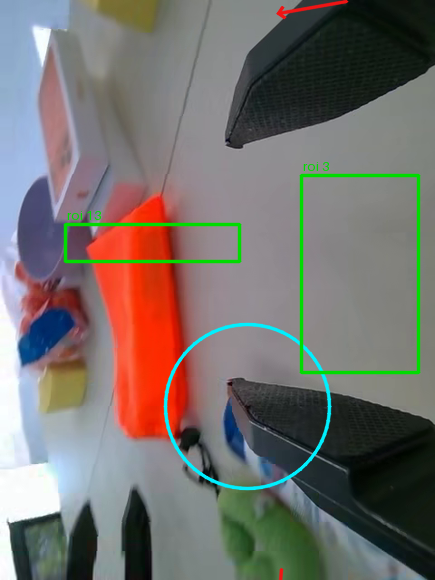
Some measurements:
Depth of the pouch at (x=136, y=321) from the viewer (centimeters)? 29.1 centimetres
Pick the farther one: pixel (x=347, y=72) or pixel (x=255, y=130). Pixel (x=255, y=130)
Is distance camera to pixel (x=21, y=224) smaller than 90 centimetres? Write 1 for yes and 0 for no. 1
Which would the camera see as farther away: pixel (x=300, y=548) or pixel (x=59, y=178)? Pixel (x=59, y=178)
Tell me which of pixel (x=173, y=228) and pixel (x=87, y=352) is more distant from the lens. Pixel (x=87, y=352)
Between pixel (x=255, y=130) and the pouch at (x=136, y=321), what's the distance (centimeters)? 22.1 centimetres
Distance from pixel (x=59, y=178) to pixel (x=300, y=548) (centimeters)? 37.5 centimetres
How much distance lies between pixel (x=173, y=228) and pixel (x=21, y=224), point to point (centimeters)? 30.9 centimetres
